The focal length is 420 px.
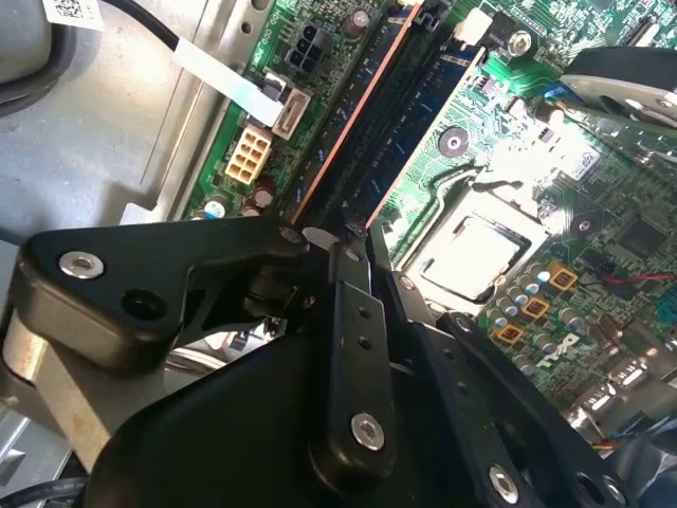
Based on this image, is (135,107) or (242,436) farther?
(135,107)

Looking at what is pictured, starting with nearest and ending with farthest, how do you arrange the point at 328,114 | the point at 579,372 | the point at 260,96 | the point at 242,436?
1. the point at 242,436
2. the point at 260,96
3. the point at 328,114
4. the point at 579,372

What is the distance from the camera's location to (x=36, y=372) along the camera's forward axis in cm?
6.9

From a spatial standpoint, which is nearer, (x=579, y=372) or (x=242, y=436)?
(x=242, y=436)

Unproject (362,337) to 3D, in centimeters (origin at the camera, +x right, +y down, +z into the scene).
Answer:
(0.5, 1.7, 8.4)

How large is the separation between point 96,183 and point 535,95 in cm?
18.1

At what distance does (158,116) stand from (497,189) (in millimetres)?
141

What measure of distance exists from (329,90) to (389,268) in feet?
0.22

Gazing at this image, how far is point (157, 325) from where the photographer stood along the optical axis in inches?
2.64

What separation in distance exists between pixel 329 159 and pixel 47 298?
0.09m

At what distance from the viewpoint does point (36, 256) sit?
0.218 feet

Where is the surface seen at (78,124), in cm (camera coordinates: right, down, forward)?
(-10.3, -5.2, 16.6)

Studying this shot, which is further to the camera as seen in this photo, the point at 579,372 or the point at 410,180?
the point at 579,372

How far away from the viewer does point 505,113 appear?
0.520ft

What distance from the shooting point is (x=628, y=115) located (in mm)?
122

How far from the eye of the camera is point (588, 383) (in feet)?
0.79

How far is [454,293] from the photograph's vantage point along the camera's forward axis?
19.4 centimetres

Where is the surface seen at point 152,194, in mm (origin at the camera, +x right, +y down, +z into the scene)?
(-80, -25, 180)

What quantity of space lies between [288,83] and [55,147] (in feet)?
0.34

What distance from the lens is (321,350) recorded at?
3.26 inches

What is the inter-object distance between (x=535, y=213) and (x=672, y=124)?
0.08 metres

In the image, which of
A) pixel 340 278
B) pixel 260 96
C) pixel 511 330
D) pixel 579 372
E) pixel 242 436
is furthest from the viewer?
pixel 579 372

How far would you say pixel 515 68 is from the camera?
150mm
